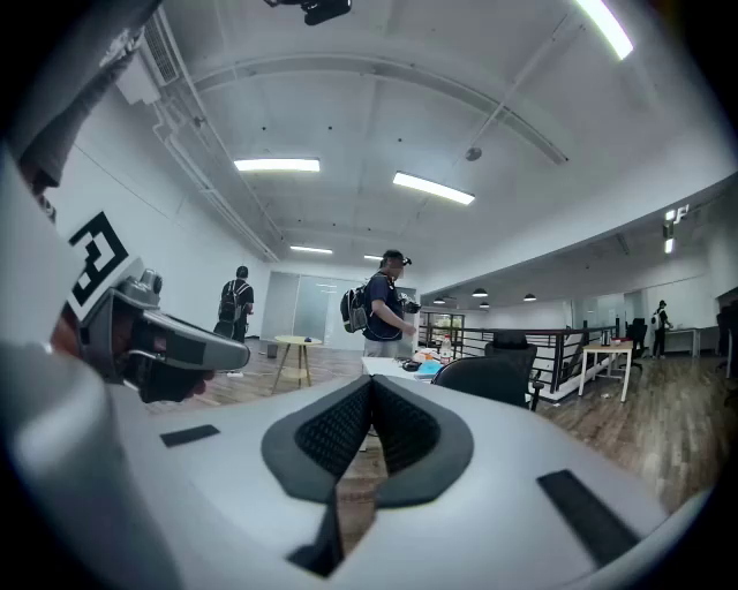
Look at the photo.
Where in the image can you see a chair? Answer: (x=490, y=378)
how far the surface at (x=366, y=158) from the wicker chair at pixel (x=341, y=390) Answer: I can't tell, because I don't see any wicker chair.
